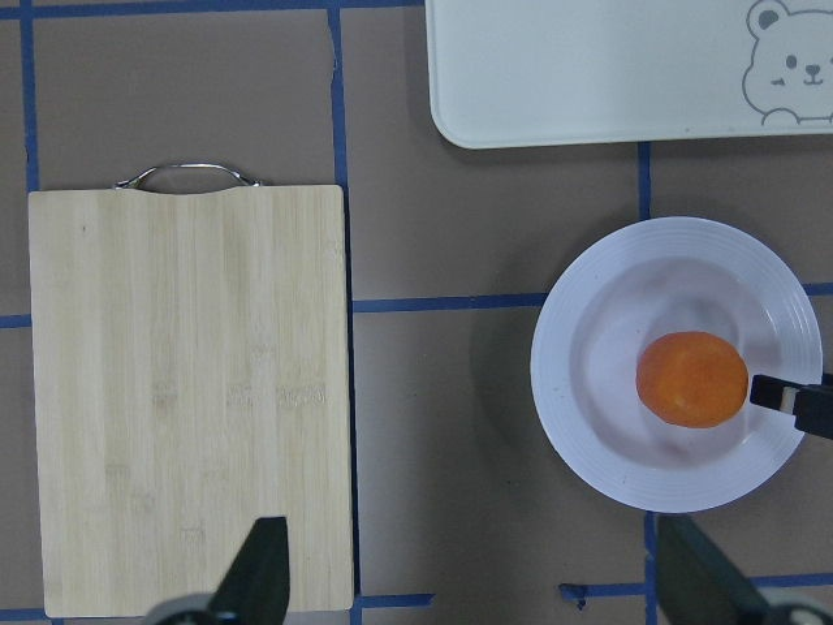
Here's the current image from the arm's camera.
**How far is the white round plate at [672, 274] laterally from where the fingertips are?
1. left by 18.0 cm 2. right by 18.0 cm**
2

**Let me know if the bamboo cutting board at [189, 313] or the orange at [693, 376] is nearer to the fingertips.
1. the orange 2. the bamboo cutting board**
1

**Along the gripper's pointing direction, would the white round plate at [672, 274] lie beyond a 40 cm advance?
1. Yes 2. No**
2

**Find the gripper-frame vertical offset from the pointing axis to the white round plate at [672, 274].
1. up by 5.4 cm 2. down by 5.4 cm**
1

